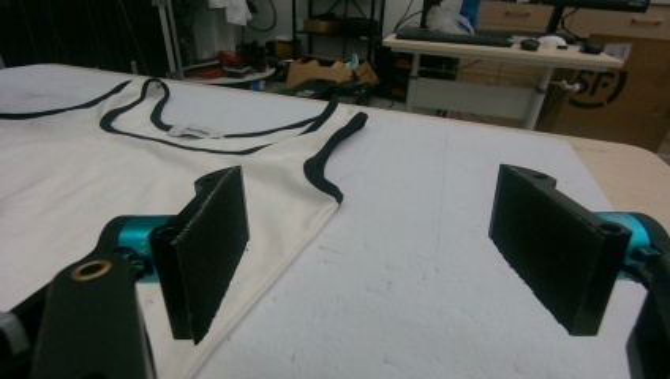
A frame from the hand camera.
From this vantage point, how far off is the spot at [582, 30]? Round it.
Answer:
Looks like 166 cm.
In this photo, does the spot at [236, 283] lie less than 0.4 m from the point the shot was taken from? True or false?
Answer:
True.
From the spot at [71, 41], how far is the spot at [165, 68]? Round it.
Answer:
Roughly 64 cm.
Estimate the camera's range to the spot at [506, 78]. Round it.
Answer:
Roughly 171 cm.
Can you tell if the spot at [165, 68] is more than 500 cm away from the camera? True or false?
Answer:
False.
